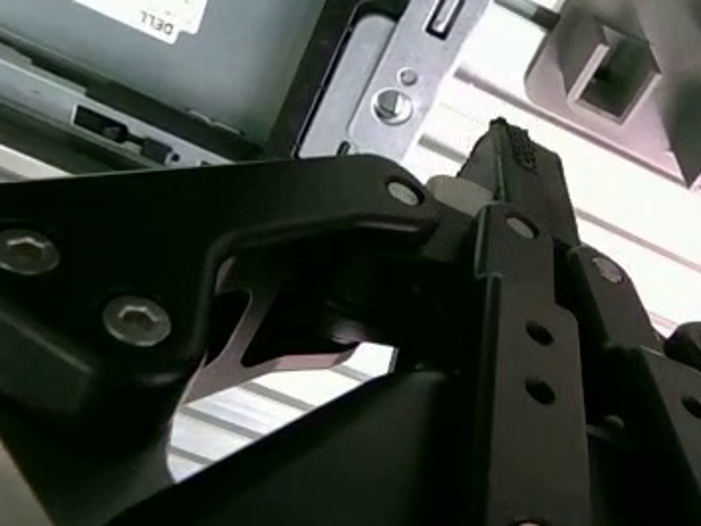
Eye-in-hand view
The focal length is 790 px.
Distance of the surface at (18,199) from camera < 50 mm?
no
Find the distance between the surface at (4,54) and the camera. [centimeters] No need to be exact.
around 21 cm
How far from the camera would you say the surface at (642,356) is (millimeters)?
around 97 mm
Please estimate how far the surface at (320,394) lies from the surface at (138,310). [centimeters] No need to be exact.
around 41 cm
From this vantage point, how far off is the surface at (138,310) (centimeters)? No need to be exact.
around 8 cm
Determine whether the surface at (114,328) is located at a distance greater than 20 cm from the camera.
no
